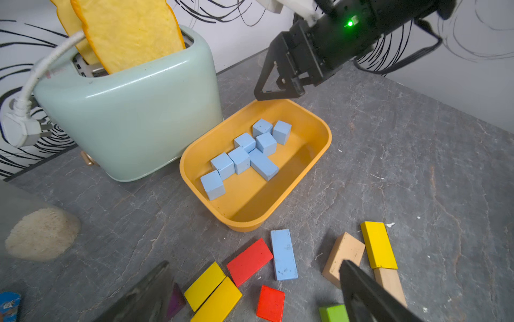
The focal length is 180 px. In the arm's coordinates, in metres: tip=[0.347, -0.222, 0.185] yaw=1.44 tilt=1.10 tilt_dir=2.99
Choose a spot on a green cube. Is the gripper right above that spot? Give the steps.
Green cube: at (336, 312)
Where the gripper would land: (250, 286)
Error right in the image ≈ 0.097 m
Error up in the image ≈ -0.025 m
Image right, in the arm's axes = (cos(yaw), sin(yaw)) = (cos(1.44), sin(1.44)) = (0.130, 0.991)
Image up, in the arm's axes = (-sin(yaw), cos(yaw)) = (-0.991, 0.130)
Move = error right × image right + error up × image up = 0.097 × (0.130, 0.991) + (-0.025) × (-0.991, 0.130) = (0.037, 0.093) m
Goal = tip + move = (0.347, -0.222) + (0.037, 0.093) = (0.384, -0.129) m
Length of the move = √(0.037² + 0.093²) = 0.100 m
Lined up (within 0.02 m)? 0.100 ≥ 0.02, so no
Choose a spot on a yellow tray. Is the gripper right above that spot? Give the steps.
Yellow tray: at (252, 198)
Where the gripper would land: (250, 286)
Error right in the image ≈ 0.000 m
Error up in the image ≈ 0.119 m
Image right, in the arm's axes = (cos(yaw), sin(yaw)) = (cos(1.44), sin(1.44)) = (0.130, 0.991)
Image up, in the arm's axes = (-sin(yaw), cos(yaw)) = (-0.991, 0.130)
Move = error right × image right + error up × image up = 0.000 × (0.130, 0.991) + 0.119 × (-0.991, 0.130) = (-0.118, 0.015) m
Goal = tip + move = (0.347, -0.222) + (-0.118, 0.015) = (0.229, -0.207) m
Length of the move = √((-0.118)² + 0.015²) = 0.119 m
Lined up (within 0.02 m)? 0.119 ≥ 0.02, so no
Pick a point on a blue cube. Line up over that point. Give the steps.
Blue cube: at (238, 154)
Where the gripper would land: (250, 286)
Error right in the image ≈ -0.026 m
Error up in the image ≈ 0.182 m
Image right, in the arm's axes = (cos(yaw), sin(yaw)) = (cos(1.44), sin(1.44)) = (0.130, 0.991)
Image up, in the arm's axes = (-sin(yaw), cos(yaw)) = (-0.991, 0.130)
Move = error right × image right + error up × image up = -0.026 × (0.130, 0.991) + 0.182 × (-0.991, 0.130) = (-0.184, -0.002) m
Goal = tip + move = (0.347, -0.222) + (-0.184, -0.002) = (0.163, -0.224) m
Length of the move = √((-0.184)² + (-0.002)²) = 0.184 m
Lined up before moving (within 0.02 m)? 0.184 ≥ 0.02, so no
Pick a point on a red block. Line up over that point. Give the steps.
Red block: at (250, 260)
Where the gripper would land: (250, 286)
Error right in the image ≈ -0.002 m
Error up in the image ≈ 0.027 m
Image right, in the arm's axes = (cos(yaw), sin(yaw)) = (cos(1.44), sin(1.44)) = (0.130, 0.991)
Image up, in the arm's axes = (-sin(yaw), cos(yaw)) = (-0.991, 0.130)
Move = error right × image right + error up × image up = -0.002 × (0.130, 0.991) + 0.027 × (-0.991, 0.130) = (-0.027, 0.002) m
Goal = tip + move = (0.347, -0.222) + (-0.027, 0.002) = (0.320, -0.220) m
Length of the move = √((-0.027)² + 0.002²) = 0.027 m
Lined up before moving (within 0.02 m)? 0.027 ≥ 0.02, so no
